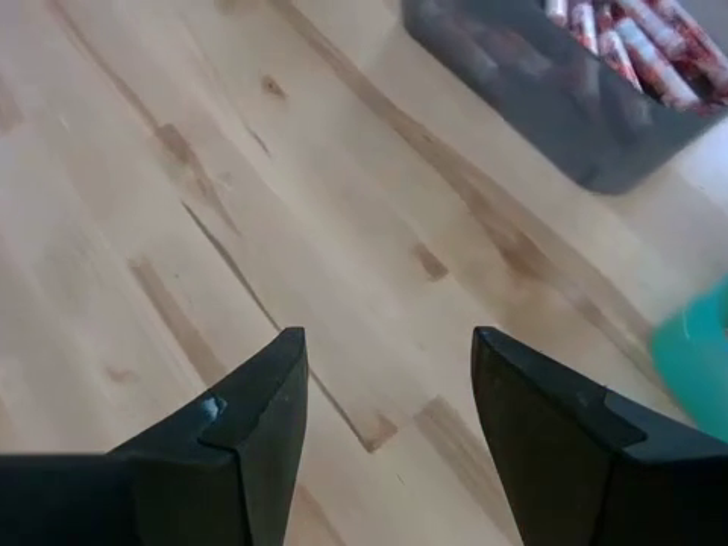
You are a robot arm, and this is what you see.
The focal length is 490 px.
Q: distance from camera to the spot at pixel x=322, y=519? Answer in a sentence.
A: The z-distance from the camera to the spot at pixel x=322, y=519 is 22.2 cm.
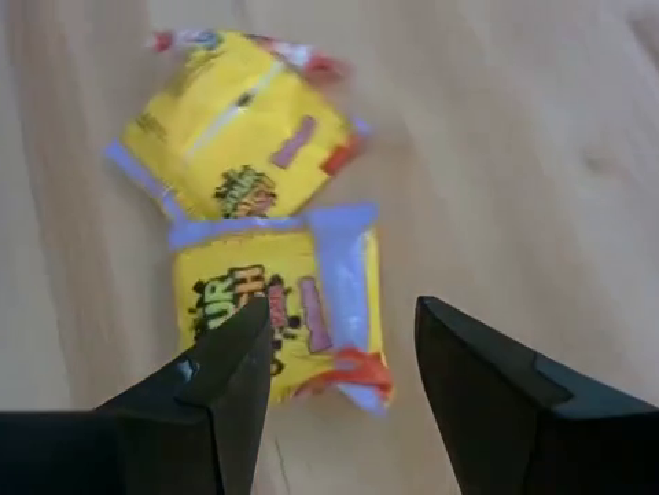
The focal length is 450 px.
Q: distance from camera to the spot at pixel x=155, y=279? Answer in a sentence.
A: The z-distance from the camera to the spot at pixel x=155, y=279 is 17.6 cm.
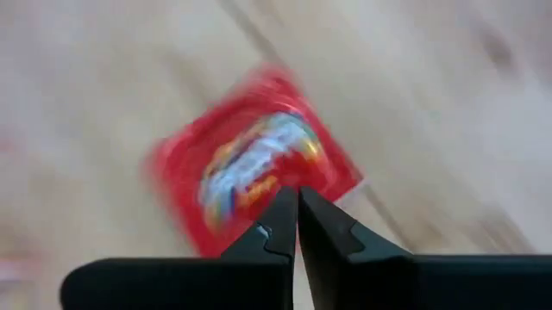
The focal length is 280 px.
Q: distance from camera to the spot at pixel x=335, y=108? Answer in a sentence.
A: The z-distance from the camera to the spot at pixel x=335, y=108 is 13.5 cm.
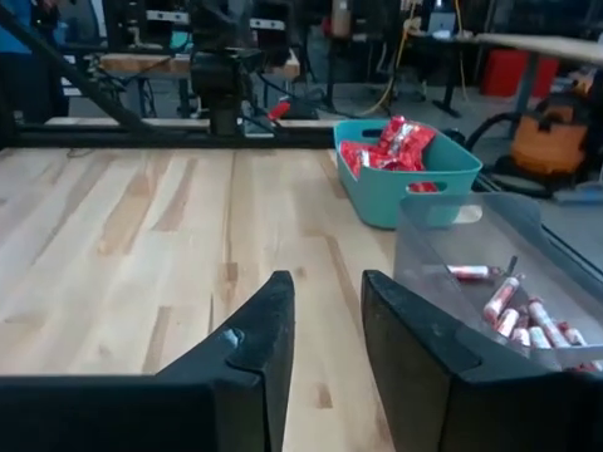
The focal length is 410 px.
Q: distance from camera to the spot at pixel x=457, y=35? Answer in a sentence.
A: The z-distance from the camera to the spot at pixel x=457, y=35 is 376.7 cm.
